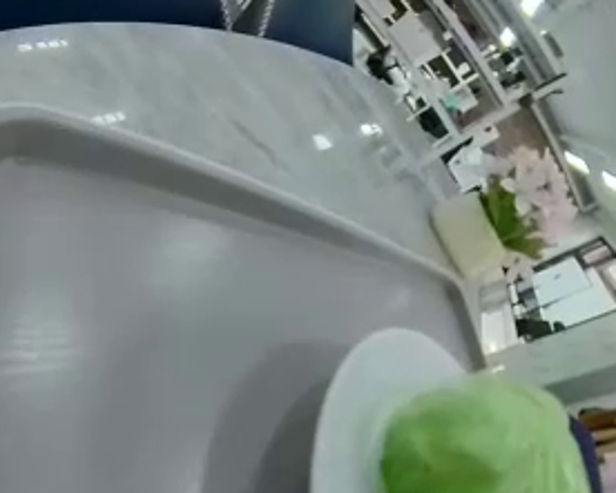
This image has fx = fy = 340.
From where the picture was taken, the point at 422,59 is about 2.28 meters away.
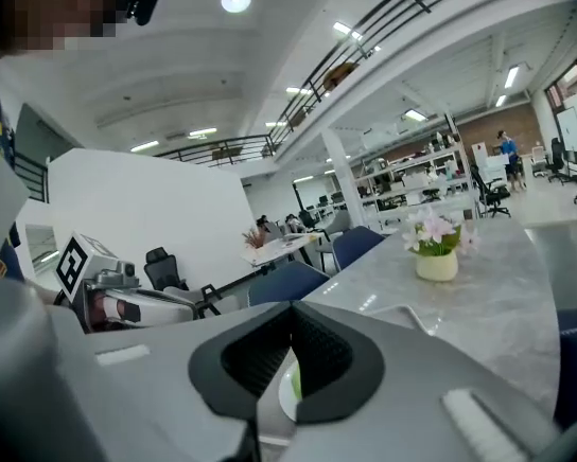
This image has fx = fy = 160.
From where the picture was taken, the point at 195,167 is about 2.71 meters away.
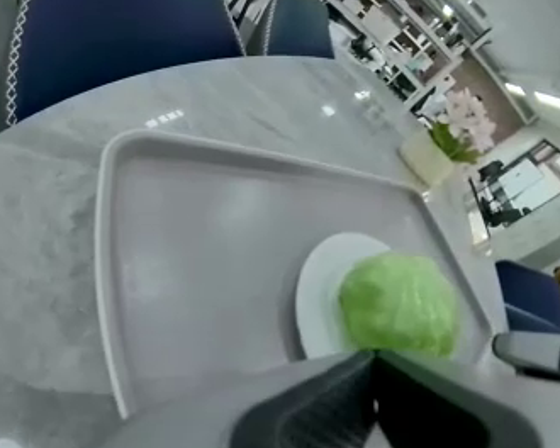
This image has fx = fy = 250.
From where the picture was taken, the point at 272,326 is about 0.16 meters away.
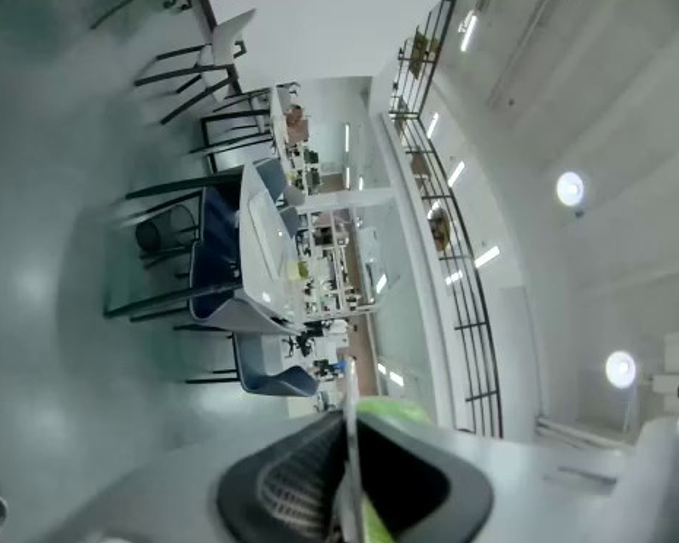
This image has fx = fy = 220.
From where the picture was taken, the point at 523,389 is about 3.13 meters away.
